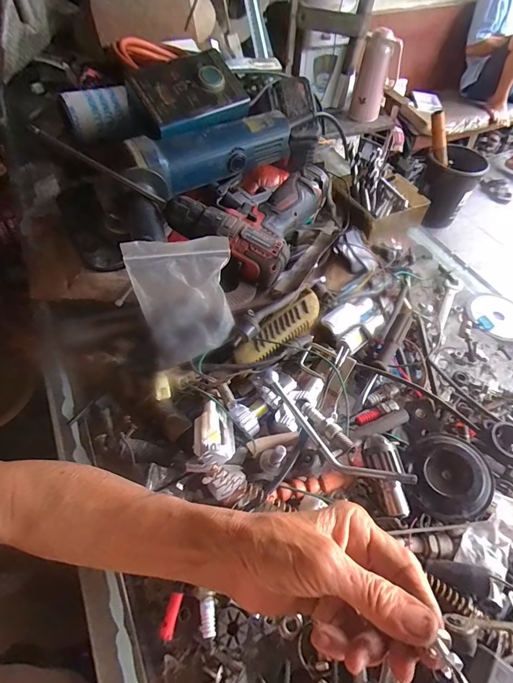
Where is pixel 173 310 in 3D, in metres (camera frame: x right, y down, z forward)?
(-0.079, -0.030, 0.347)

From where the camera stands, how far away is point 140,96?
0.461m

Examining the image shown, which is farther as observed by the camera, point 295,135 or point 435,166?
point 435,166

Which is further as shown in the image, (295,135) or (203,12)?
(203,12)

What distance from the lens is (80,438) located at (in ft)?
1.153

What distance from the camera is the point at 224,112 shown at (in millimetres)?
468

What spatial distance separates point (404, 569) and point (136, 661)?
20.4cm

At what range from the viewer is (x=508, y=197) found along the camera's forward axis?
230.8 cm

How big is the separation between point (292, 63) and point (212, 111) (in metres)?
1.537

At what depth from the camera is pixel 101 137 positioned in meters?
0.562

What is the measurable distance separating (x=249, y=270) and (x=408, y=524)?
0.277 m

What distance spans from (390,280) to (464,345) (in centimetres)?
11.4

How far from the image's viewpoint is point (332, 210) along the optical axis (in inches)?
20.61

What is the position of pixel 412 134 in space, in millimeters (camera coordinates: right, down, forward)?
(883, -1175, 2050)

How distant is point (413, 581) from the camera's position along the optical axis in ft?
0.667

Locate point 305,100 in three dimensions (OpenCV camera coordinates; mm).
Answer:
(73, -356, 532)

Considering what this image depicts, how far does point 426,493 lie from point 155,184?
0.432 m

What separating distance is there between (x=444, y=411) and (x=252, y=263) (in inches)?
9.74

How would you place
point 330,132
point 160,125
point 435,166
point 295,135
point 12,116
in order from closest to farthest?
point 160,125 → point 295,135 → point 12,116 → point 330,132 → point 435,166

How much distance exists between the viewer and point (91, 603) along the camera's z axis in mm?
279

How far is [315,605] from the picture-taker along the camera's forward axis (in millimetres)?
238

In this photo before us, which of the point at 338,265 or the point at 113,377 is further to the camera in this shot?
the point at 338,265

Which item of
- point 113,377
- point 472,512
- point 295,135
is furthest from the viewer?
point 295,135
